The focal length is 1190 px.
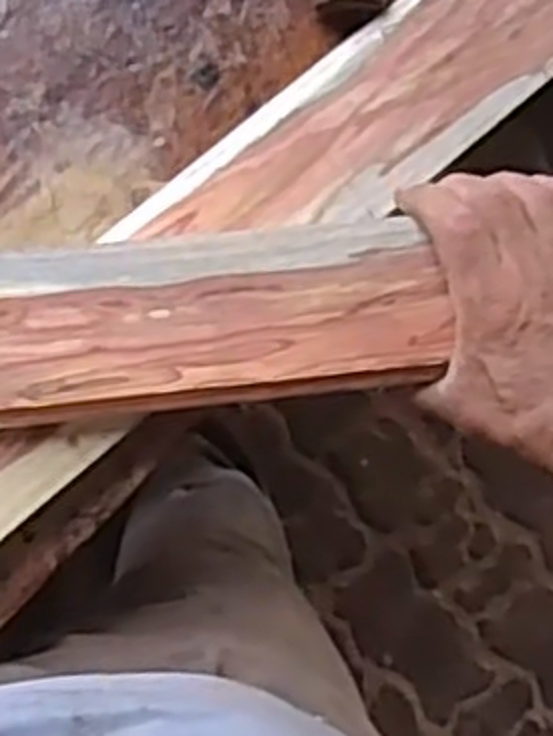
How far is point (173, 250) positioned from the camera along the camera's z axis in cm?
55.6

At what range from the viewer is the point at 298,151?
589mm

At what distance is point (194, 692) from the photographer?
1.836ft

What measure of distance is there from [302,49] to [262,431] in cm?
79.6

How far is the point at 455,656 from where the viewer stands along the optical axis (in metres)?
1.434

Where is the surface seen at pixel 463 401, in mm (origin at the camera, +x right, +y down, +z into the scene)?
(88, 15, 572)

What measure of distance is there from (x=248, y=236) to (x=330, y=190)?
60 mm

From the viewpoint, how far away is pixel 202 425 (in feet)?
3.815

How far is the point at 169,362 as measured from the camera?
0.555 m

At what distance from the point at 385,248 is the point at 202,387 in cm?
11.2

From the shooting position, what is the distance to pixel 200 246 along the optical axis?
1.833 feet

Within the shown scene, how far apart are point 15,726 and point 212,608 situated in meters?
0.196

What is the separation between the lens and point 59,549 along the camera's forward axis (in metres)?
0.594

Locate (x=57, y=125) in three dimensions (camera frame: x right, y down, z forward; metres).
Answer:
(-0.110, -0.121, 0.583)

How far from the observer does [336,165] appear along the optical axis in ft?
1.956

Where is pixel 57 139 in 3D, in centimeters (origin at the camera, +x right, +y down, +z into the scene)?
(-11.0, -11.4, 58.4)

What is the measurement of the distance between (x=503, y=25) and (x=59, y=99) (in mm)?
233

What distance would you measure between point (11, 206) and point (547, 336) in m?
0.264
